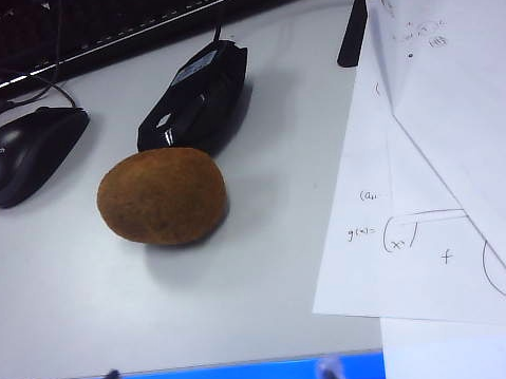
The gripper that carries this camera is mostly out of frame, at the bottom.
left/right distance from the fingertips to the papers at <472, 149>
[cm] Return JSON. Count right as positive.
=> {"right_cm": 12.0}
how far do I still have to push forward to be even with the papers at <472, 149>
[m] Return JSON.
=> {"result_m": 0.181}
